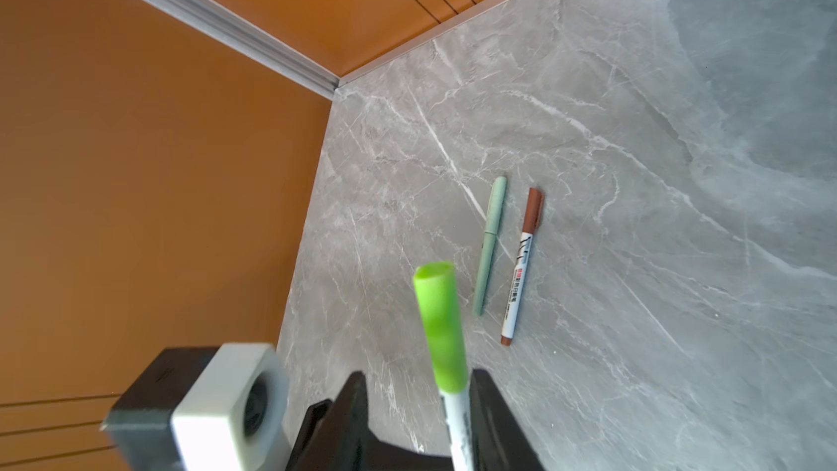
> In gripper-forward terms, how far away is the bright green pen cap at (x=434, y=280) from the tips?
1.0 cm
> Give the two-axis move, ignoring depth, that centers the gripper on the bright green pen cap at (x=434, y=280).
0.4 cm to the right, then 2.8 cm up
